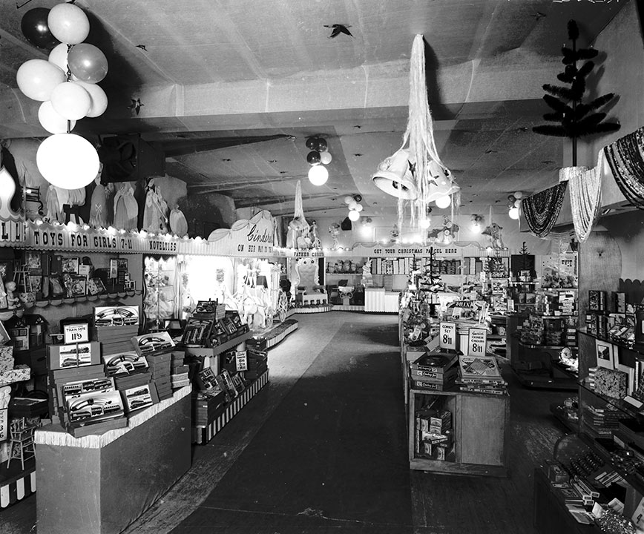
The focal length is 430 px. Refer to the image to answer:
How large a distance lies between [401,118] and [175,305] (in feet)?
17.1

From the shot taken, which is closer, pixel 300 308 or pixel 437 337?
pixel 437 337

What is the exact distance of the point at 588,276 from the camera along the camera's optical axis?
3.62 m

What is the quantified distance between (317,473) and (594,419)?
224 centimetres

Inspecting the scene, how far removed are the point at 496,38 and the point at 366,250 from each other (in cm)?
1319

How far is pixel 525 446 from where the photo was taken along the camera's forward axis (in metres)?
4.34

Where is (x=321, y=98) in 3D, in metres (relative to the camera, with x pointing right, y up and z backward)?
(0.00, 1.44, -3.70)

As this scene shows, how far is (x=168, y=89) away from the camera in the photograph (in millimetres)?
3926

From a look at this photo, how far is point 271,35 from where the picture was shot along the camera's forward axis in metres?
3.06

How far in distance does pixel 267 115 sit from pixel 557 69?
7.90ft

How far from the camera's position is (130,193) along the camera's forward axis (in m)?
5.84

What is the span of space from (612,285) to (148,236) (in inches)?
222

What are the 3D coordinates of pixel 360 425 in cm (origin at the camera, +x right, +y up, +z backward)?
(43, -177, -484)

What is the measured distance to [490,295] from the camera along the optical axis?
33.2 ft

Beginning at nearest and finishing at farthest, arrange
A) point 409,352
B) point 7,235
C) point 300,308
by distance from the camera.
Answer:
point 7,235 → point 409,352 → point 300,308

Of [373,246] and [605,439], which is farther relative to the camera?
[373,246]

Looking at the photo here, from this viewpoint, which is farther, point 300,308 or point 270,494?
point 300,308

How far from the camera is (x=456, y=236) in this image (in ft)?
50.6

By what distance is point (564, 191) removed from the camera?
3.29 m

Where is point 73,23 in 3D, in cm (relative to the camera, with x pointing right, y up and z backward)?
(-138, 136, -242)

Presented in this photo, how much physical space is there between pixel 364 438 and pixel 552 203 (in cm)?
285

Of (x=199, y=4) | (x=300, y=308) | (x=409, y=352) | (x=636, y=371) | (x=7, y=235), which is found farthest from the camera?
(x=300, y=308)

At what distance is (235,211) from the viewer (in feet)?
36.0
